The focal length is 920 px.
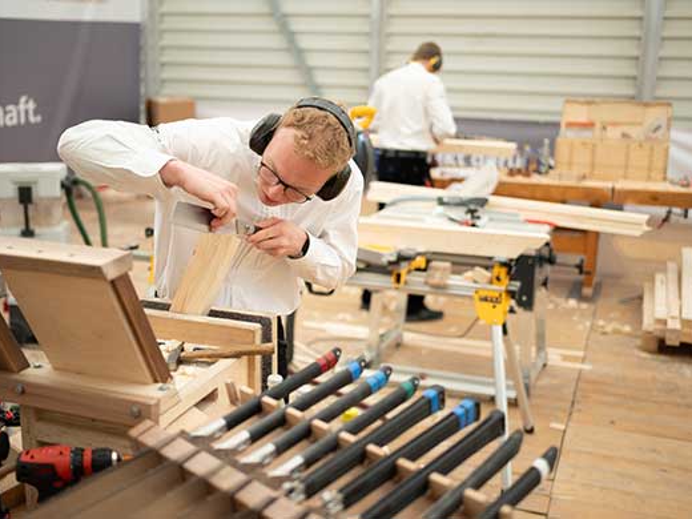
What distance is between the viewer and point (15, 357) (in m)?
1.48

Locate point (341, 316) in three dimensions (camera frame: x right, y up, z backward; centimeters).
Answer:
(-3, -33, -531)

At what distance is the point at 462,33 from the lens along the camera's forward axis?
8555mm

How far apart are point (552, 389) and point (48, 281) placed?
3.38 m

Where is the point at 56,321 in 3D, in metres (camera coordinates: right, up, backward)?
(-0.45, -0.10, -1.40)

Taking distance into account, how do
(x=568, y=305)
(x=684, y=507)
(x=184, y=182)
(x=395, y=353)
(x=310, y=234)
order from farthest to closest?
1. (x=568, y=305)
2. (x=395, y=353)
3. (x=684, y=507)
4. (x=310, y=234)
5. (x=184, y=182)

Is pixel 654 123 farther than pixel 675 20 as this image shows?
No

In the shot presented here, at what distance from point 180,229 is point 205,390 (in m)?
0.71

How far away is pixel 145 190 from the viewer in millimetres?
1933

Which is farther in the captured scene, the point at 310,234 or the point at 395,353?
the point at 395,353

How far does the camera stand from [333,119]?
1.78 m

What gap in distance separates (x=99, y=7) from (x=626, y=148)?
4.93m

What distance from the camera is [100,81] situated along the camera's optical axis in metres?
8.64

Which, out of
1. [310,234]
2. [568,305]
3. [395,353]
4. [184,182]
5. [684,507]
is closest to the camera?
[184,182]

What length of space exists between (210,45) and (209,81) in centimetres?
36

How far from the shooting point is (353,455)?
1.20m

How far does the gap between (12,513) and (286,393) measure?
550mm

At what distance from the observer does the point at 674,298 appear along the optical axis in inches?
204

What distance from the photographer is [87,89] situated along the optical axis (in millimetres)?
8442

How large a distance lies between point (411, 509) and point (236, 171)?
119 cm

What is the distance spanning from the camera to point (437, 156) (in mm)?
6881

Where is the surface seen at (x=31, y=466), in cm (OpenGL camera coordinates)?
(-47, -31, -135)

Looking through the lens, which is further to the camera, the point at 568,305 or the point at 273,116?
the point at 568,305
